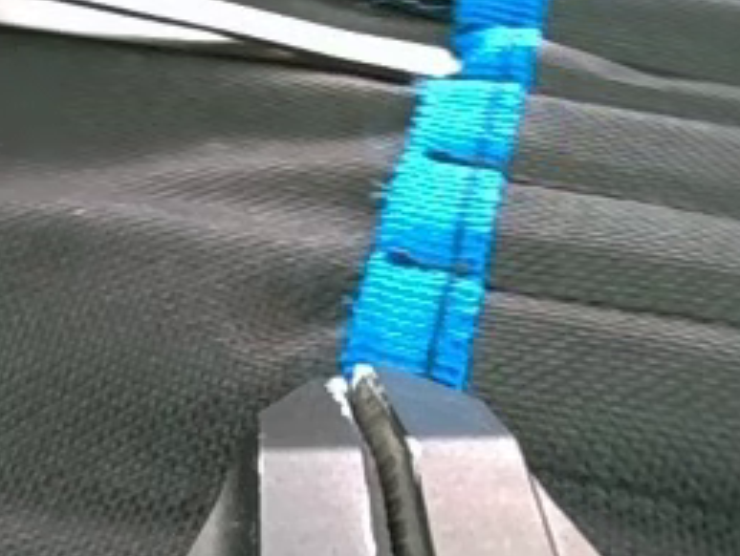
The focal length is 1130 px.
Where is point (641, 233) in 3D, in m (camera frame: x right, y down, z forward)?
(0.029, -0.005, 0.125)

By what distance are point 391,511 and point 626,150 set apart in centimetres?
7.4

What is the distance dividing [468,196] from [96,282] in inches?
1.63

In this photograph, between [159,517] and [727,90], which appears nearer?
[159,517]

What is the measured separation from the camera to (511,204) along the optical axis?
0.125 metres

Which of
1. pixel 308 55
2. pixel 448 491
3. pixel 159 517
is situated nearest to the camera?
pixel 448 491

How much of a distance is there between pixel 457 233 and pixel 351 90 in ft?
0.104

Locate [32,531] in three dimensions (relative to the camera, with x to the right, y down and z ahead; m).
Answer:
(-0.031, 0.023, 0.098)

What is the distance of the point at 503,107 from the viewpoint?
0.457ft

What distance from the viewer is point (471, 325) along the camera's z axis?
111mm

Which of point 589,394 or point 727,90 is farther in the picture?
point 727,90

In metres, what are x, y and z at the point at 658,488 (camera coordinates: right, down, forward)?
(0.026, 0.019, 0.103)

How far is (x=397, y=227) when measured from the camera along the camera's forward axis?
0.120m

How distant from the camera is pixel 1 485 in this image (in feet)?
0.331

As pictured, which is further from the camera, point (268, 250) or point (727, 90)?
point (727, 90)

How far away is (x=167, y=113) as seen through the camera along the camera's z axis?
5.41 inches

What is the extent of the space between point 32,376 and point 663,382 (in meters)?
0.061

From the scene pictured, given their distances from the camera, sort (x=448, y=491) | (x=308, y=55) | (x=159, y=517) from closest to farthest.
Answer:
(x=448, y=491) → (x=159, y=517) → (x=308, y=55)

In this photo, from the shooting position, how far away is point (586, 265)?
11.9 centimetres

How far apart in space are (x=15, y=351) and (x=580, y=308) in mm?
57

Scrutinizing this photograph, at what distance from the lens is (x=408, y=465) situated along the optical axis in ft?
0.255

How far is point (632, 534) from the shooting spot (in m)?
0.101
